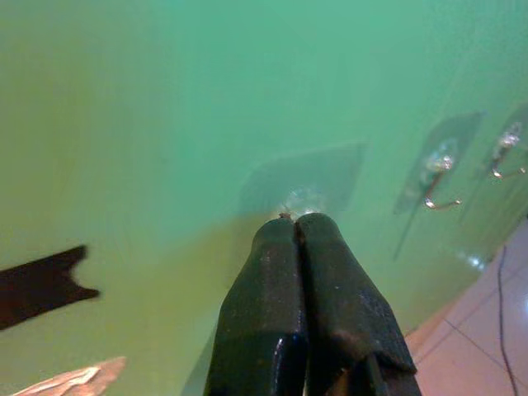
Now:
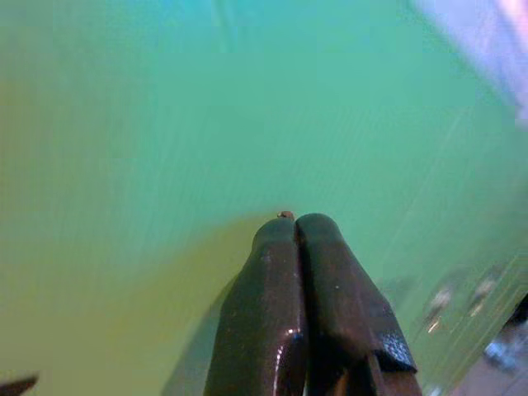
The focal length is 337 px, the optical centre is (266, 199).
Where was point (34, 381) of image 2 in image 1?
[82, 253]
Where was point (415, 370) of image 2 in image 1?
on the gripper
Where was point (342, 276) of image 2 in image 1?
on the gripper
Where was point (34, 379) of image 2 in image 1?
[81, 250]
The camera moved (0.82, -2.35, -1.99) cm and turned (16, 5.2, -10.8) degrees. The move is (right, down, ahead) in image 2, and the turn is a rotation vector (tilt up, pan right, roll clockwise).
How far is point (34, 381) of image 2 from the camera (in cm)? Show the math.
Match in image 1: (82, 253)
Lens distortion: small
With the camera's turn undone = (82, 253) rotated by (-16, -5.2, 10.8) degrees = (6, 318)
Shift in y = 318 - 381 = -63 px
Pixels from centre = 318 - 199 = 119 px
Depth = (focal length * move down - pixels from centre * move ahead) / shift = (337 * (-2.35) - 119 * (-1.99)) / (-63) = (-791.95 - (-236.81)) / (-63) = -555.14 / (-63) = 8.8 cm
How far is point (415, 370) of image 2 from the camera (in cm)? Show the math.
Match in image 1: it moves with the camera, so can't triangulate
Estimated depth: about 6.0 cm
